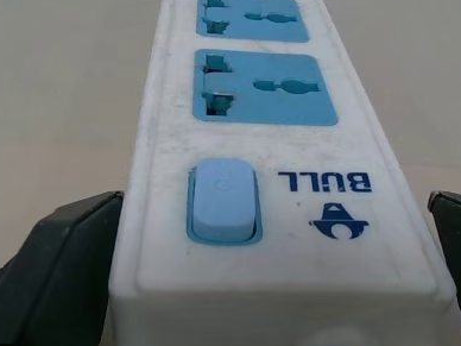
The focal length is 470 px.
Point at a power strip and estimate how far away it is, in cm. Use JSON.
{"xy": [261, 125], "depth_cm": 10.0}
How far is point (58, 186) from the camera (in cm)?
12.8
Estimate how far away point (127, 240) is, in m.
0.075
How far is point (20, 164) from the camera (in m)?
0.133
